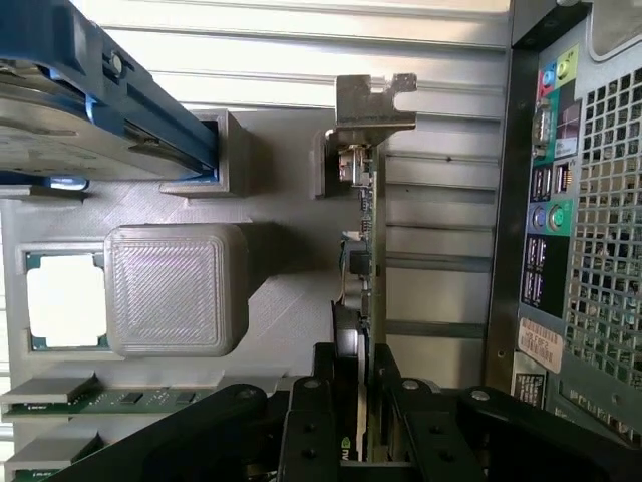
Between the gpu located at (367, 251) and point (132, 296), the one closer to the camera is point (132, 296).
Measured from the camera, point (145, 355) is eight centimetres away.
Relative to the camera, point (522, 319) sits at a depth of twenty-one centimetres.
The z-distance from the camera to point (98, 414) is twenty centimetres.
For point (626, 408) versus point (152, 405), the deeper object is point (152, 405).
